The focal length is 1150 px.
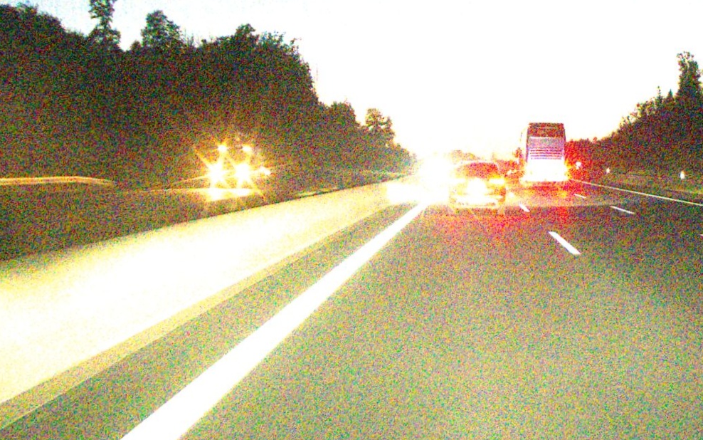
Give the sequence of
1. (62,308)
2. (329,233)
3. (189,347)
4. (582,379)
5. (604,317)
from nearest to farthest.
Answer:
(582,379) < (62,308) < (189,347) < (604,317) < (329,233)

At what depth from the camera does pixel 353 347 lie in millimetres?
9907

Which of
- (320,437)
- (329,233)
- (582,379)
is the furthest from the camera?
(329,233)

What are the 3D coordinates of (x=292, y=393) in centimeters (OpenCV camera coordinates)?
(-39, 112, 797)

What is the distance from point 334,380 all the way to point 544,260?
10.7 meters

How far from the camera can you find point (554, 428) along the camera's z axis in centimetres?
681

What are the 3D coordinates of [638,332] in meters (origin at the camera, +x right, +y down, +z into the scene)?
(2.69, 1.02, 10.62)

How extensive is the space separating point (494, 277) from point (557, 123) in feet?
183

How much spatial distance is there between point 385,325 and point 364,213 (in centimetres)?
2102

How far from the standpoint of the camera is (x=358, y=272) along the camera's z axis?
1659 cm

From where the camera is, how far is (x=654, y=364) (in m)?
9.00

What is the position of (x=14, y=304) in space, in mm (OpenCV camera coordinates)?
(-2270, 538, 8204)

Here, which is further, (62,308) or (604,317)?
(604,317)

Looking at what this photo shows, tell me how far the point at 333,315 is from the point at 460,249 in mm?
9416

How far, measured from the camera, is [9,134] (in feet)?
234

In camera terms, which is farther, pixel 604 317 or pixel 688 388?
pixel 604 317

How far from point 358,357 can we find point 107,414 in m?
2.67

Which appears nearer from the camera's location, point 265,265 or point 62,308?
point 62,308

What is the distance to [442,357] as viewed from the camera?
9360mm

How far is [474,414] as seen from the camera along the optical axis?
7.27 meters

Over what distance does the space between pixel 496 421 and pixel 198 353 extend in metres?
3.22

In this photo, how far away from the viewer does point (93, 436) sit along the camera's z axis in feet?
22.3

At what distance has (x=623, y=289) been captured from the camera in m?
14.5
